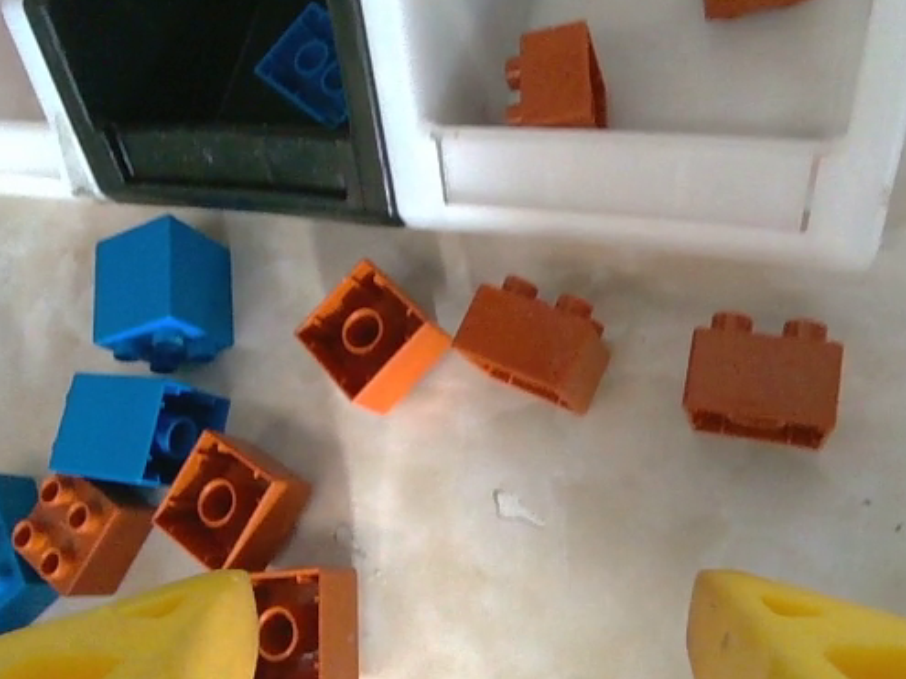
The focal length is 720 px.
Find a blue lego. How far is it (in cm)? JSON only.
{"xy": [161, 273], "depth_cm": 22.9}
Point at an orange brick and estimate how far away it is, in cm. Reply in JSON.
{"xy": [235, 502], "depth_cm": 20.4}
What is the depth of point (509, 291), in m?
0.185
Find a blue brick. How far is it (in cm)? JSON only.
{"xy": [129, 429], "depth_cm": 21.5}
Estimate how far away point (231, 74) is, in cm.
28.5
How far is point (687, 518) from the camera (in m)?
0.183
